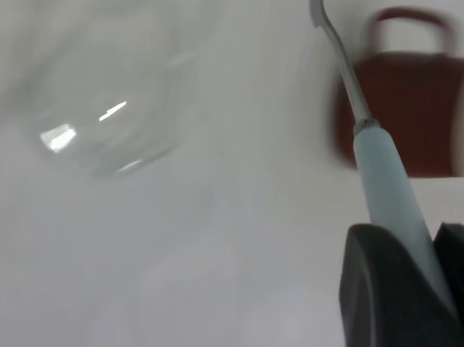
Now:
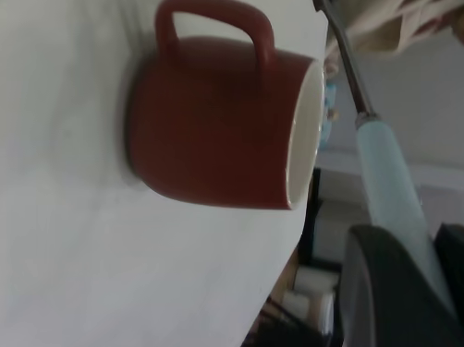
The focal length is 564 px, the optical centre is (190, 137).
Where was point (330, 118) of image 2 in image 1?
out of view
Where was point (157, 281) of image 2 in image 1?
[336, 257]
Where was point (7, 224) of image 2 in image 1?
[256, 123]
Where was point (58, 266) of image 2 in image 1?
[276, 179]
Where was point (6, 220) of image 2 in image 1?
[256, 120]
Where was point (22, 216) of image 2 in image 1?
[263, 125]
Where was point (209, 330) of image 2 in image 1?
out of view
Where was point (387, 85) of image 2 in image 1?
out of view
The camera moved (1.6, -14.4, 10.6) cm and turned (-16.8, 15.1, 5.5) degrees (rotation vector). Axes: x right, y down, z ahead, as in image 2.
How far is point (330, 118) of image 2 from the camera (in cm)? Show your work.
Same point in image 1: out of view, so can't triangulate
Depth ~ 168.4 cm
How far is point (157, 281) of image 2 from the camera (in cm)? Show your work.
Same point in image 1: (336, 257)
Lens distortion: small
Without the rotation = (336, 257) rotated by (16.8, -15.1, -5.5) degrees = (185, 81)
Shift in y = 81 - 281 = -200 px
Pixels from centre = 81 - 137 = -56 px
Depth = (focal length * move down - pixels from centre * move ahead) / shift = (564 * (-14.4) - (-56) * 10.6) / (-200) = (-8121.6 - (-593.6)) / (-200) = -7528 / (-200) = 37.6 cm
